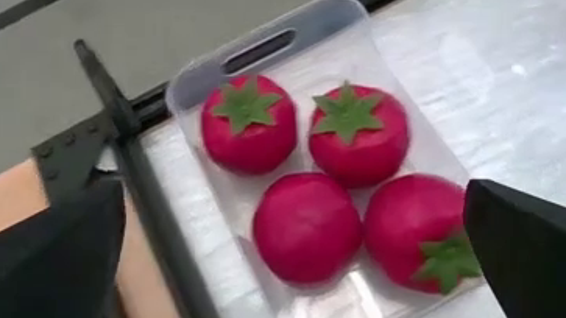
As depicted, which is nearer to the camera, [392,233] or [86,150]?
[392,233]

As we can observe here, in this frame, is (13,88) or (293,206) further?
(13,88)

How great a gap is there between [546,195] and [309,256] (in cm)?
17.1

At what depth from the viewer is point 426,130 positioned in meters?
0.372

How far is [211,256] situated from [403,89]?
0.614 feet

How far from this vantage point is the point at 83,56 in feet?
1.223

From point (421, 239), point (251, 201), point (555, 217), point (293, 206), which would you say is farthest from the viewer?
point (251, 201)

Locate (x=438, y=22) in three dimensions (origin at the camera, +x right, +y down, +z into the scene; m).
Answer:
(0.124, -0.109, 0.404)

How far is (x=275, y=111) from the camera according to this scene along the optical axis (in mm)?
317

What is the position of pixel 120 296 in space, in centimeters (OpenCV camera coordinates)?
(-11.1, 9.4, 34.4)

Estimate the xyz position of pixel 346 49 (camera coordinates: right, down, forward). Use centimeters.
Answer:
(5.0, -8.8, 40.4)

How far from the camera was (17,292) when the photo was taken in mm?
66

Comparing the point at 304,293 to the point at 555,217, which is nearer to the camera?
the point at 555,217

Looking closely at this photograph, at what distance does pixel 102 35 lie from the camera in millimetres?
1481

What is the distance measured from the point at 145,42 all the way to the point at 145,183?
1.185m

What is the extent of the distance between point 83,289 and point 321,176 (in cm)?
23.0

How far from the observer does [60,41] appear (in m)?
1.496

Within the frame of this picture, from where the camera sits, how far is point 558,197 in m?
0.345

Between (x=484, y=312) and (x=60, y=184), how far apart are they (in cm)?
29.7

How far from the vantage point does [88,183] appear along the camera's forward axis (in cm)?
36.2

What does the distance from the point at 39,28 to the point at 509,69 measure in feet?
4.988

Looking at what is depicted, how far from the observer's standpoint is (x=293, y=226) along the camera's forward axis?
0.954 feet

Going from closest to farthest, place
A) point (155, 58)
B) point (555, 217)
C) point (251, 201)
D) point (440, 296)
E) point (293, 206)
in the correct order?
1. point (555, 217)
2. point (293, 206)
3. point (440, 296)
4. point (251, 201)
5. point (155, 58)
